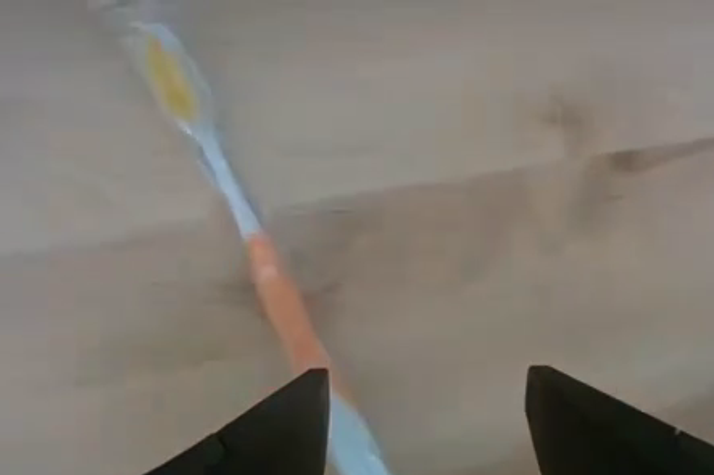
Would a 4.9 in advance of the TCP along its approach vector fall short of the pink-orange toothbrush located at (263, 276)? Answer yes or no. no
